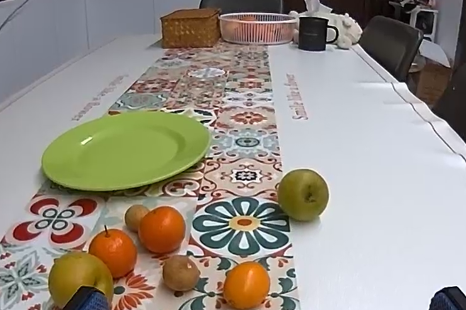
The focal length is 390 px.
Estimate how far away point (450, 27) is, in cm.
194.7
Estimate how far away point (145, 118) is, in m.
0.547
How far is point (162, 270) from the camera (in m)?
0.283
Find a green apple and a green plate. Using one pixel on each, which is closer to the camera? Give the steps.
Green apple: at (303, 193), depth ≈ 35.0 cm
Green plate: at (136, 148), depth ≈ 48.7 cm
Comparison: 35.0 < 48.7
Answer: green apple
